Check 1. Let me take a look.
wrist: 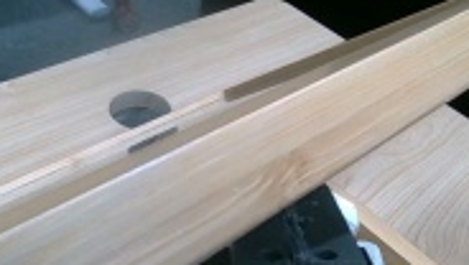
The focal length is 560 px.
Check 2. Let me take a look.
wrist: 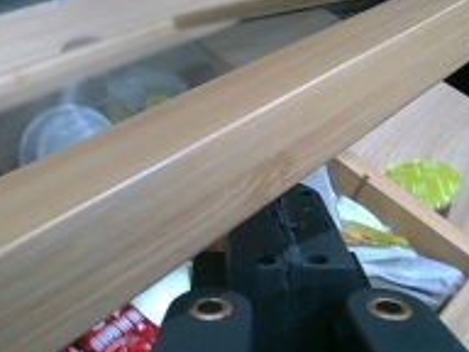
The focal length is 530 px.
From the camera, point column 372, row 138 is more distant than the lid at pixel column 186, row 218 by 34.7 cm.
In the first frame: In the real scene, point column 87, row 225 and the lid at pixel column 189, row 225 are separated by 1.4 cm, point to point.
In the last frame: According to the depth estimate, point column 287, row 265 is 8.0 cm from the camera.
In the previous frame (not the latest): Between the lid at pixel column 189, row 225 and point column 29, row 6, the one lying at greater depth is point column 29, row 6.
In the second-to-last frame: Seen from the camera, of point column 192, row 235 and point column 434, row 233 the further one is point column 434, row 233.
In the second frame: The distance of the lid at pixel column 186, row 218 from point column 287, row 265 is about 1.7 cm.
